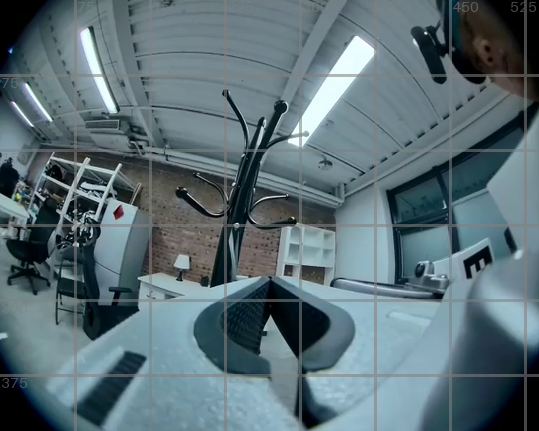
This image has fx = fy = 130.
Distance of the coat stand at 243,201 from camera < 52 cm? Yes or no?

yes

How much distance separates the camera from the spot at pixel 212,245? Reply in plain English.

Maybe 196 cm.

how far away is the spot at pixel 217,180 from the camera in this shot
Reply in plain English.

Roughly 225 cm.

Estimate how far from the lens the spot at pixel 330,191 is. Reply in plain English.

I'd estimate 281 cm.

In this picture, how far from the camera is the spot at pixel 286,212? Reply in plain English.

244 cm.

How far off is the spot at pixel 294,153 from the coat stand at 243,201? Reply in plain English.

It's about 200 cm.

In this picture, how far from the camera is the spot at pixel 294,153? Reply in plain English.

I'd estimate 198 cm.

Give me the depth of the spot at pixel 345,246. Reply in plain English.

I'd estimate 231 cm.

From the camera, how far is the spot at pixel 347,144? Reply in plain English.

Its depth is about 160 cm.

